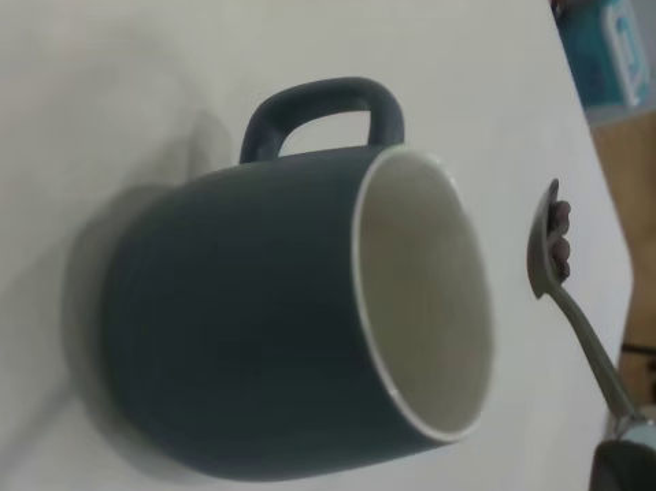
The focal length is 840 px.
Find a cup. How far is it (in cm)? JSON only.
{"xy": [238, 343], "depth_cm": 20.2}
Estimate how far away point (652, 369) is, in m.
3.480
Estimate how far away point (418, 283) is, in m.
0.258
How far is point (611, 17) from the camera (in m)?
1.397
